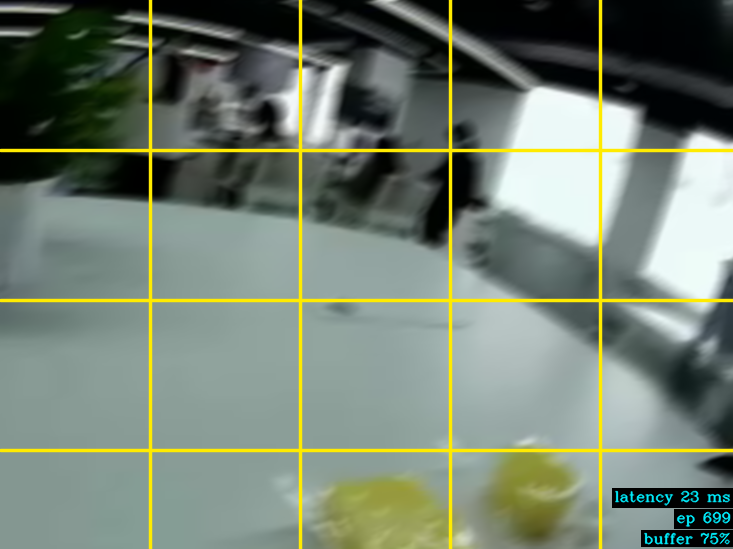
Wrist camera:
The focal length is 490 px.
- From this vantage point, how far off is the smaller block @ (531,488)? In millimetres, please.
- Around 336 mm.
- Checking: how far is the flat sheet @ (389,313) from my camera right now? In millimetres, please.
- Around 737 mm.
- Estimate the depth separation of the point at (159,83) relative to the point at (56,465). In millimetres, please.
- Around 2138 mm.
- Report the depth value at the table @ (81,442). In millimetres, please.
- Around 271 mm.
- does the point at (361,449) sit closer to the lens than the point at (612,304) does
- Yep.
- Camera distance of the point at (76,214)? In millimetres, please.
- Around 774 mm.
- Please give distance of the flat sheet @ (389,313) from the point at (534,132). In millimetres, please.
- Around 5549 mm.
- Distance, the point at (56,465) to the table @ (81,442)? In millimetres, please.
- Around 29 mm.
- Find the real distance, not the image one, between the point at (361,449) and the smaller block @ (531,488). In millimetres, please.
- Around 143 mm.
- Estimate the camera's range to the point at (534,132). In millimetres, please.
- Around 5553 mm.
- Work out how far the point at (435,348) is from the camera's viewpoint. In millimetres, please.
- Around 662 mm.
